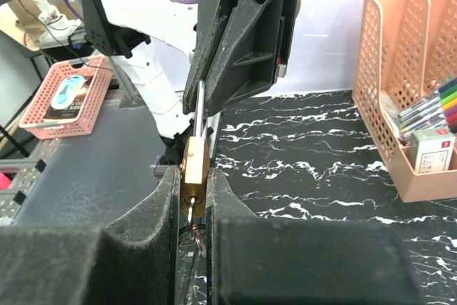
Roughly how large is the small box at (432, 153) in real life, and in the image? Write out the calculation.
Real span ≈ 7.8 cm
Edges: (432, 128), (432, 172)
Span in the image = 172 - 128 = 44 px
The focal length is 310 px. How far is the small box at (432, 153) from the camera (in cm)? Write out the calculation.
Distance = focal length * real span / span in the image = 310 * 7.8 / 44 = 55.0 cm
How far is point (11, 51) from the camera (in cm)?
243.3
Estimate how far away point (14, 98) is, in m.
2.43
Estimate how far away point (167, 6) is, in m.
0.39
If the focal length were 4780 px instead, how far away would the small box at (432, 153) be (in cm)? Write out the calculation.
Distance = focal length * real span / span in the image = 4780 * 7.8 / 44 = 847.4 cm
